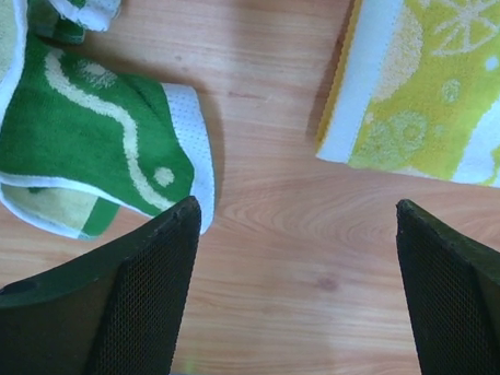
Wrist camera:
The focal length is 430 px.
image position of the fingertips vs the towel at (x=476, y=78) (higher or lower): Lower.
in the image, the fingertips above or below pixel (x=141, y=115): Below.
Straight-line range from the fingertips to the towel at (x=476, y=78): 0.15 m.
